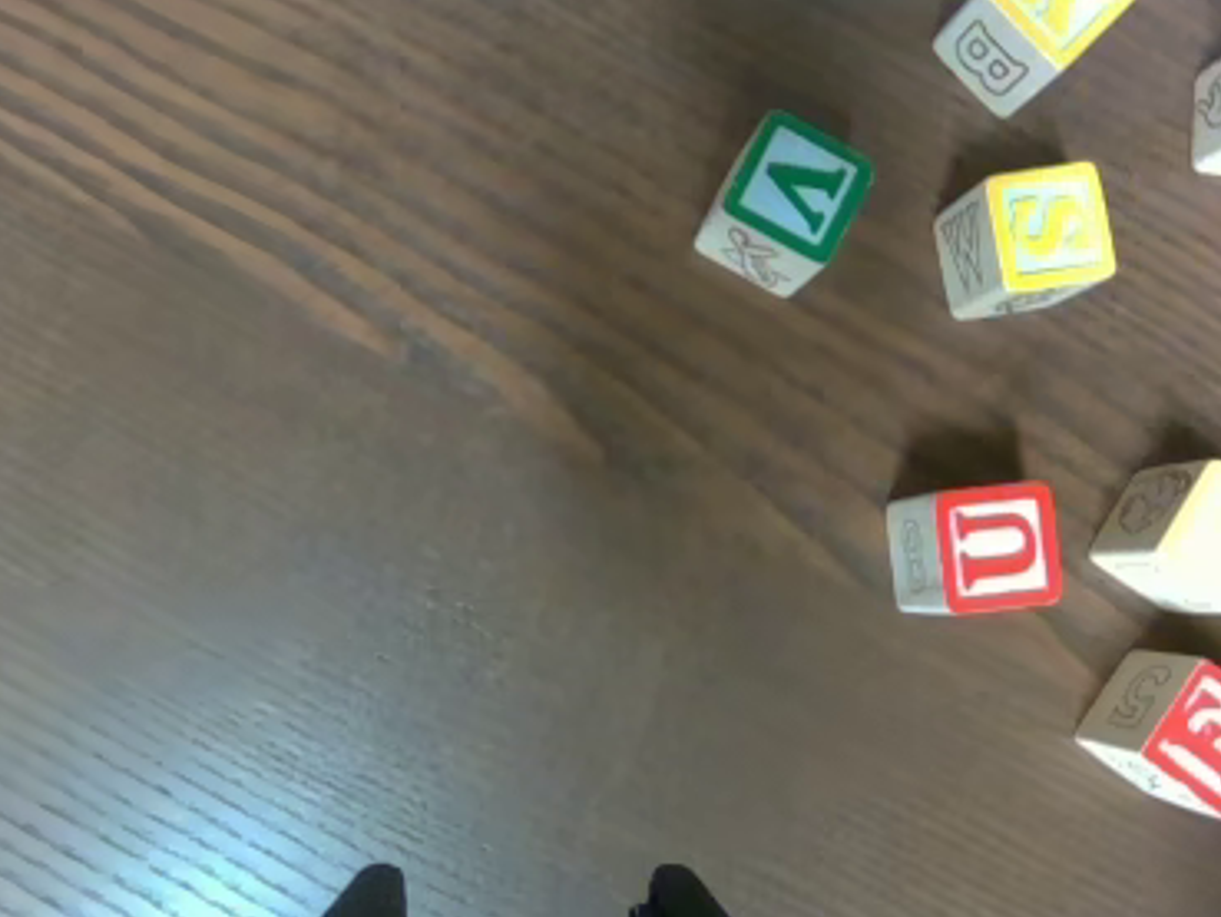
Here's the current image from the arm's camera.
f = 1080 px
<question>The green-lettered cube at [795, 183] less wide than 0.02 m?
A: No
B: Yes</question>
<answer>A</answer>
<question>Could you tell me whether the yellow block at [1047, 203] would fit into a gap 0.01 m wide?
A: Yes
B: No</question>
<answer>B</answer>
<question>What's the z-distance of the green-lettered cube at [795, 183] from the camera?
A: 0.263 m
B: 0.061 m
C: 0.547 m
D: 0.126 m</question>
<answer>A</answer>
